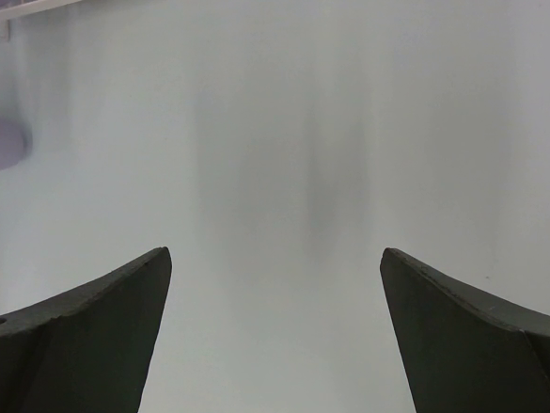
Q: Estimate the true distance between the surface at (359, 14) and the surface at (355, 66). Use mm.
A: About 44 mm.
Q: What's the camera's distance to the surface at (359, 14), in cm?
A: Depth: 31.6 cm.
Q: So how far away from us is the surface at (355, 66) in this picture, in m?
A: 0.318 m from the camera.
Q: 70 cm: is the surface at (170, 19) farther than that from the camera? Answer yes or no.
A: no
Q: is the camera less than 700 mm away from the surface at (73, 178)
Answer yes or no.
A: yes
